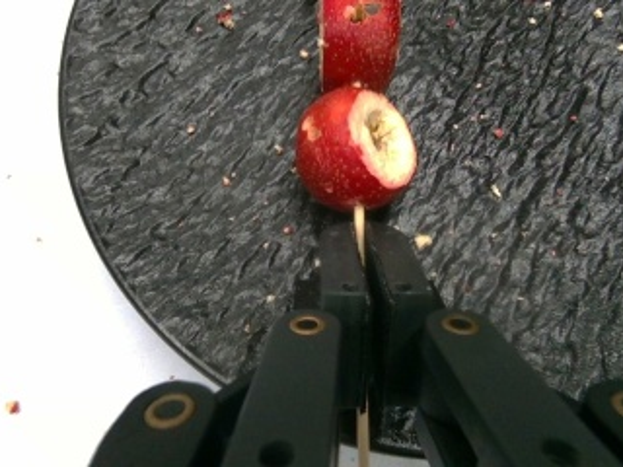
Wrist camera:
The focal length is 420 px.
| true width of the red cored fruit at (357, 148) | 2.5 cm |
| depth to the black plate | 11.6 cm |
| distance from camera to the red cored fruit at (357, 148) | 8.7 cm |
